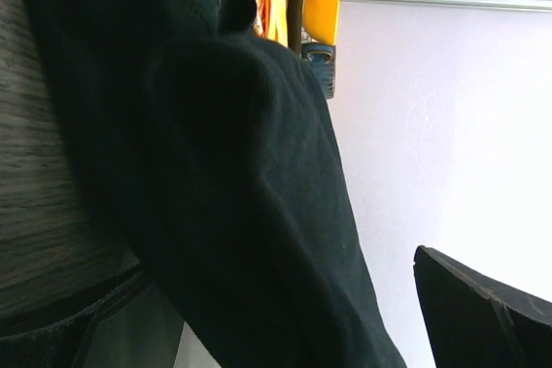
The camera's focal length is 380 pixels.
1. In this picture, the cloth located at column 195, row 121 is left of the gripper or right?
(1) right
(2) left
2
